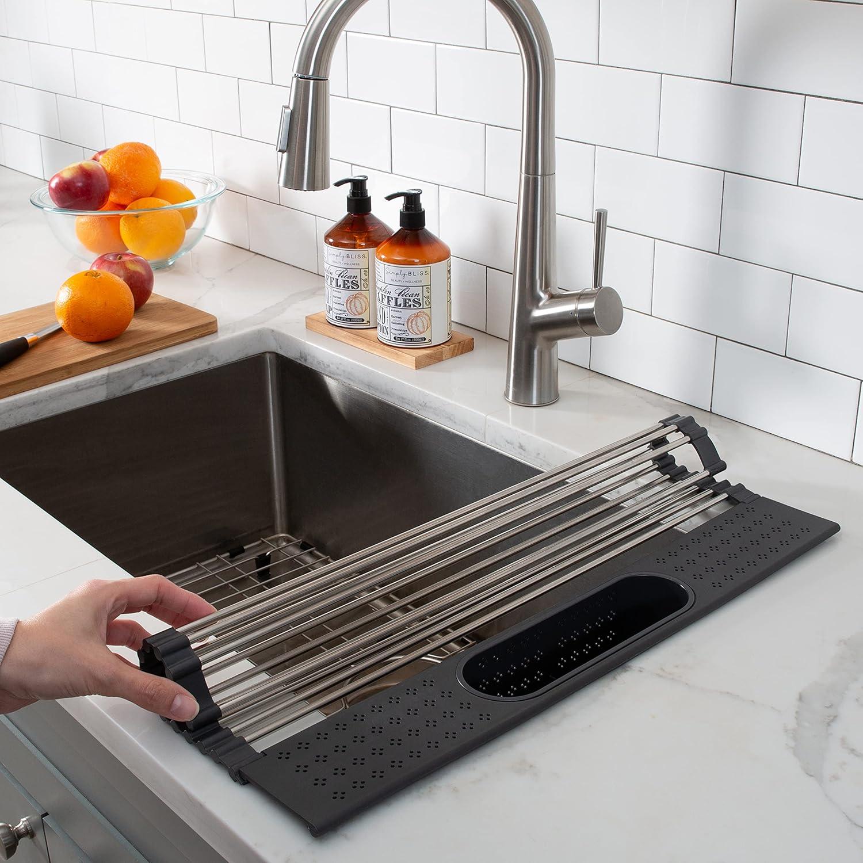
the stainless steel rod near (415,557) compared to the amber soap bottle near (413,281), nearer: The stainless steel rod.
measured distance the faucet handle lever near (599,247) to the stainless steel rod near (415,557): 0.38 metres.
the red apple near (129,272) vs the faucet handle lever closest: The faucet handle lever.
the glass bowl camera depth: 2.11 metres.
depth to the orange near (94,305): 1.85 metres.
3D distance between the glass bowl near (98,231) and the red apple near (129,272): 0.18 metres.
